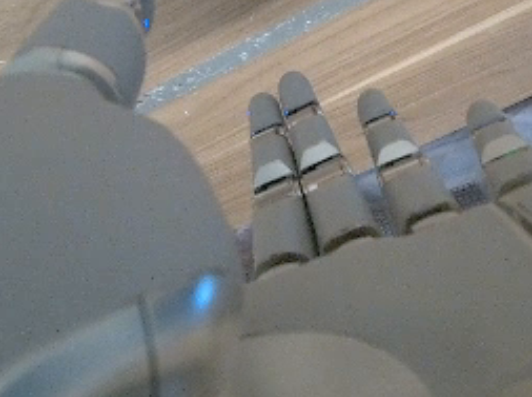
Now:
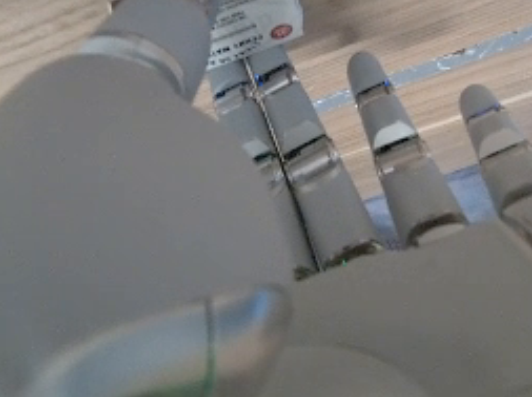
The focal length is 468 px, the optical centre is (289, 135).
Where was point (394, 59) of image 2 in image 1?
out of view
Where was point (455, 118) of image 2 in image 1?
[414, 58]
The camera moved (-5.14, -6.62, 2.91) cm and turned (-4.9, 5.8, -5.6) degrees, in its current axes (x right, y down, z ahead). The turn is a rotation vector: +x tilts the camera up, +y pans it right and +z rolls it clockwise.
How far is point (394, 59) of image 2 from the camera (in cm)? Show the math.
Same point in image 1: out of view, so can't triangulate
Depth: about 22.5 cm
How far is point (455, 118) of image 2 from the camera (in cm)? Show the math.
Same point in image 1: (414, 58)
Lens distortion: small, but non-square pixels can throw off triangulation
Depth: about 33.1 cm
